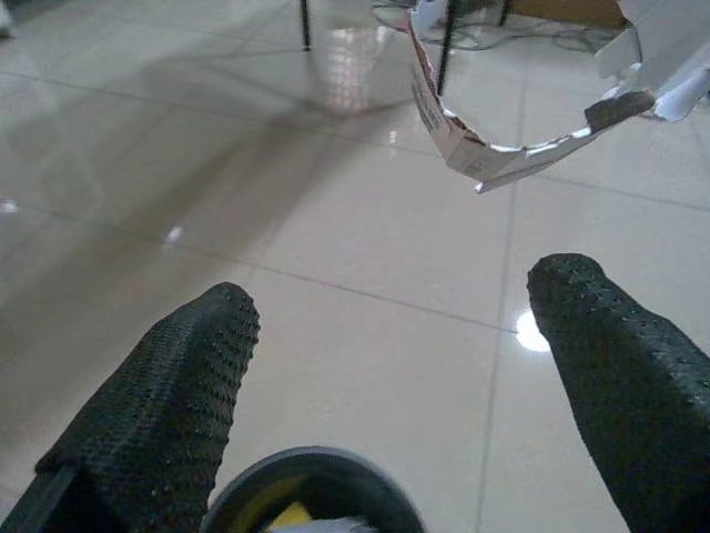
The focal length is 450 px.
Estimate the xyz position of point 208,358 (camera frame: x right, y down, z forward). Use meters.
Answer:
(-0.025, 0.015, 0.074)

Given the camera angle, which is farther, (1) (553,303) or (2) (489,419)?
(2) (489,419)

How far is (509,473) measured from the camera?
0.765 metres

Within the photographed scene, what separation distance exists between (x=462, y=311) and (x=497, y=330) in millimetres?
83

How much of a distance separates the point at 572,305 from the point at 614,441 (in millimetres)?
25

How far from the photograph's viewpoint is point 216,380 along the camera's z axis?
78mm

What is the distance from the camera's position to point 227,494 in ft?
1.621

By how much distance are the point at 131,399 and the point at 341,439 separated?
31.01 inches

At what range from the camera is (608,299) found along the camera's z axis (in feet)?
0.259

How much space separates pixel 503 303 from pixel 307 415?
0.483 meters

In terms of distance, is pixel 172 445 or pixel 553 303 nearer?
pixel 172 445

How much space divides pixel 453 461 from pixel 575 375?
30.47 inches

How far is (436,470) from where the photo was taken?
764mm

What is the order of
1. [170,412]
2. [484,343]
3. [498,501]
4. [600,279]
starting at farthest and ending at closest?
1. [484,343]
2. [498,501]
3. [600,279]
4. [170,412]

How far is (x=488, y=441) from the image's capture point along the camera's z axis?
800 millimetres

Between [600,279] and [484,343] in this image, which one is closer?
[600,279]

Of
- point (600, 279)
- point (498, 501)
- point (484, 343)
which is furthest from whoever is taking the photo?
point (484, 343)

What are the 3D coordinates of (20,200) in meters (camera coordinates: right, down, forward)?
(-0.849, -0.165, 1.116)

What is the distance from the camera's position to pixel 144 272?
39.07 inches

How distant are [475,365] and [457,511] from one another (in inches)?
10.64

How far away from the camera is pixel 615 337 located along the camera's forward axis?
72mm

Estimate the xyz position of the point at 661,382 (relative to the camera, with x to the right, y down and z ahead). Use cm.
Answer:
(4.2, 1.6, 6.1)

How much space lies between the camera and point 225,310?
85 millimetres
